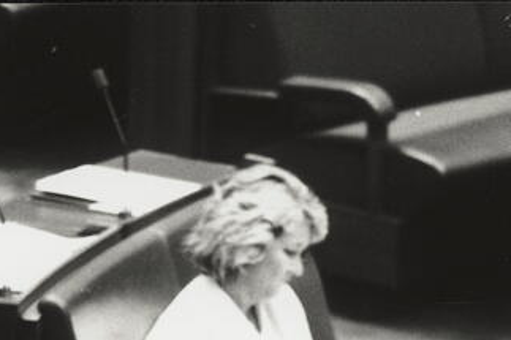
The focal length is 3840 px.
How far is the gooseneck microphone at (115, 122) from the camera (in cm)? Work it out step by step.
Edges: (95, 67), (129, 166)
Actual span across the line of sight ≈ 21.4 cm
Span in pixels = √((129 - 95)² + (166 - 67)²) = 105 px
Distance = focal length · actual span / span in pixels = 3840 · 21.4 / 105 = 782.6 cm
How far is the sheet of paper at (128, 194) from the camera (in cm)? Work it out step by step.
Edges: (34, 192), (202, 186)
Actual span across the line of sight ≈ 35.6 cm
Span in pixels = √((202 - 34)² + (192 - 186)²) = 168 px
Distance = focal length · actual span / span in pixels = 3840 · 35.6 / 168 = 813.7 cm
